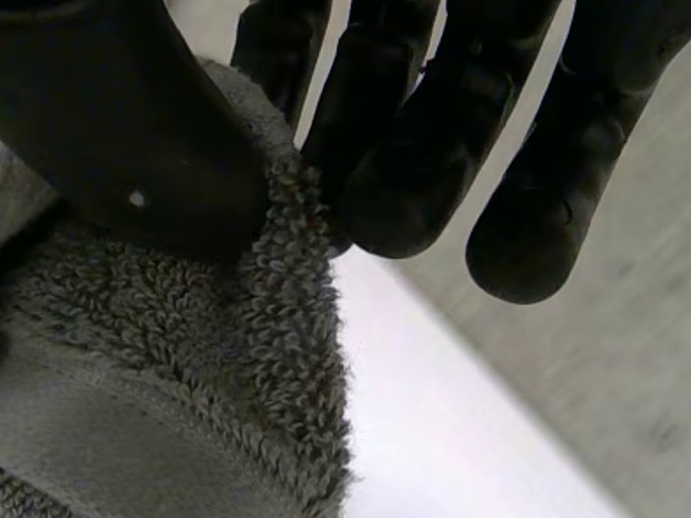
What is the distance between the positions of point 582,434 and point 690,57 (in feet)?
1.031

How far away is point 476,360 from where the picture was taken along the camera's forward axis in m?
0.653

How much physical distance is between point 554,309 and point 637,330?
7.1cm

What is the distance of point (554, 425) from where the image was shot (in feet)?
2.026

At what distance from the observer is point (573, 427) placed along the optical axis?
607mm

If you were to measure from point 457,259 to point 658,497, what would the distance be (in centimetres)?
26.7

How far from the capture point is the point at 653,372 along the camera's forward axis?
569 millimetres

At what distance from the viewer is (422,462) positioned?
1.700ft

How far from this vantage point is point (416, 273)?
0.704 meters

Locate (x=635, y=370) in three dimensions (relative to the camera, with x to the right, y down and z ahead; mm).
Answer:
(237, 92, 577)

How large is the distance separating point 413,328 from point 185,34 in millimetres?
524

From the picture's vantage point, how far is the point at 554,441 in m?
0.610

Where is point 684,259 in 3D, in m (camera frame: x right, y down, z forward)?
(0.263, 0.001, 0.555)

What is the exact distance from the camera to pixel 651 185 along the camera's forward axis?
571mm

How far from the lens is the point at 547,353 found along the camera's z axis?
2.041 ft

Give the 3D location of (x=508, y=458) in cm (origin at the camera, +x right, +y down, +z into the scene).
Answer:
(13.2, 16.3, 56.4)

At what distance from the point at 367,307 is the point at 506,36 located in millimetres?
509
